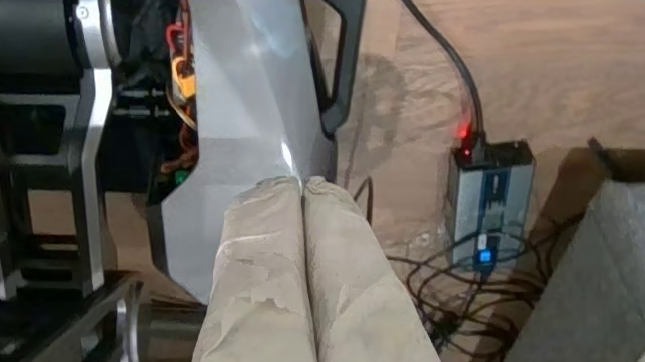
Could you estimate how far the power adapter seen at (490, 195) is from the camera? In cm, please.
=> 87.9 centimeters
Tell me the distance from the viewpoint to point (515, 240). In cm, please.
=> 93.5 centimeters
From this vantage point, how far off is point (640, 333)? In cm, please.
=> 70.3 centimeters
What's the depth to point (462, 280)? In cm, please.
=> 99.9 centimeters
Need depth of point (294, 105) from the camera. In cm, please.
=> 54.5 centimeters
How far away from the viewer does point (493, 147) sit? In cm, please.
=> 87.4 centimeters
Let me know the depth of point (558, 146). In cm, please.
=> 88.7 centimeters
